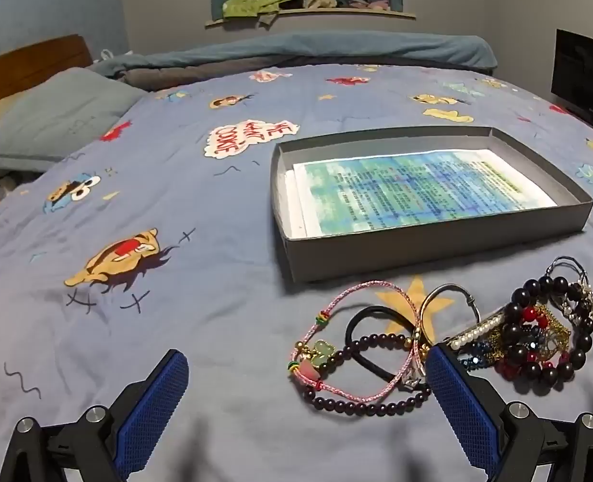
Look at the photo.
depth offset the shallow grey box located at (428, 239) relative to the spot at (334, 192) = -10.4 cm
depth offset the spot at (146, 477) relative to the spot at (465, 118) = -34.6 cm
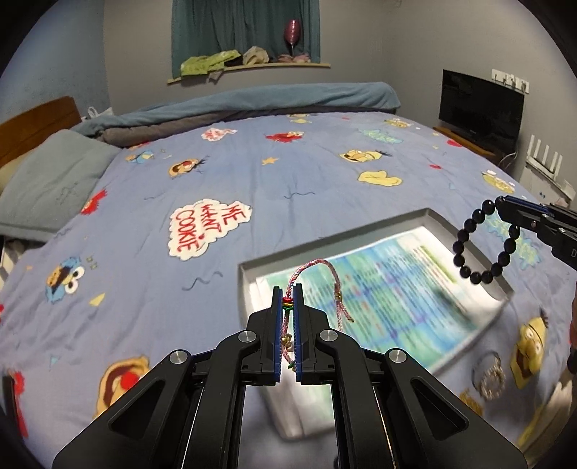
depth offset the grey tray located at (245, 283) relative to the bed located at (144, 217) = -13.8 cm
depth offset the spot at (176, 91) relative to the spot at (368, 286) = 132.4 cm
